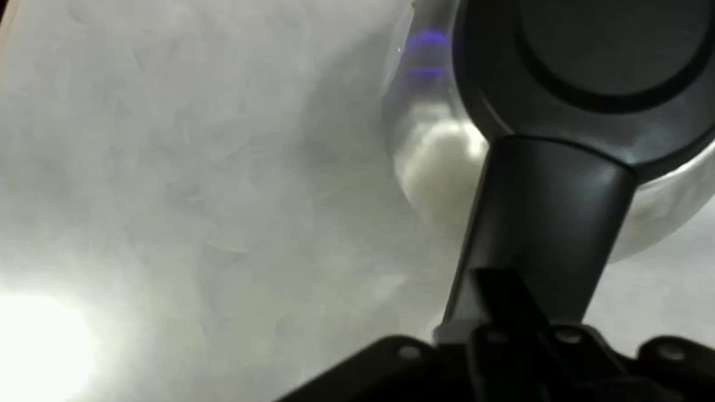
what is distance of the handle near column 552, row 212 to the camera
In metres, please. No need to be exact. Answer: 0.17 m.
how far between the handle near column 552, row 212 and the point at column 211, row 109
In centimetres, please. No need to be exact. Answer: 30 cm.
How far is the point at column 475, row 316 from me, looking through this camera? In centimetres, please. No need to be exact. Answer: 15 cm.
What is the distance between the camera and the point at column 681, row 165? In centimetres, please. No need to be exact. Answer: 18 cm.
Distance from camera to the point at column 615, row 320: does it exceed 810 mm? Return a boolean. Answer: False
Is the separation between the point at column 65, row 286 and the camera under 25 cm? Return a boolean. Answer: False
